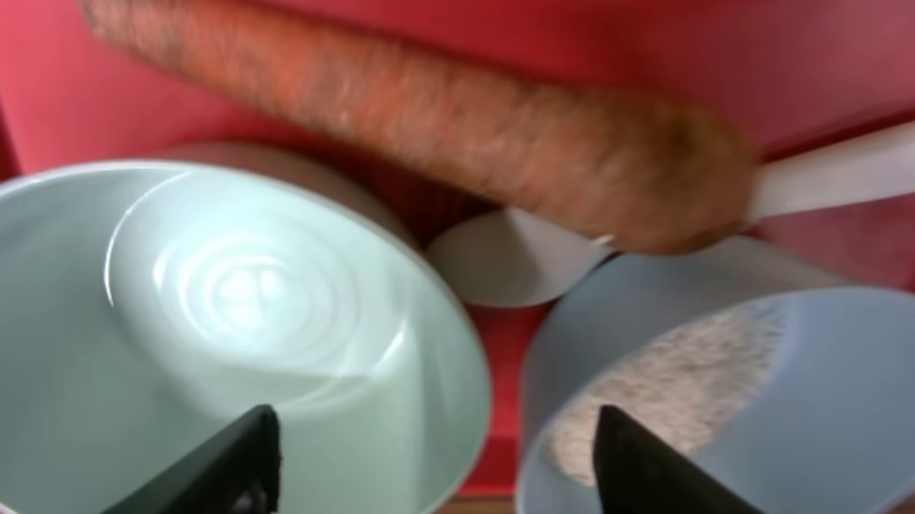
Is a small leftward camera yaw a good way to centre the red tray at (799, 50)?
A: yes
B: no

B

To set a sponge in the same half of the image as the part of the red tray at (799, 50), should the robot put it in the right or left half?
A: left
B: right

B

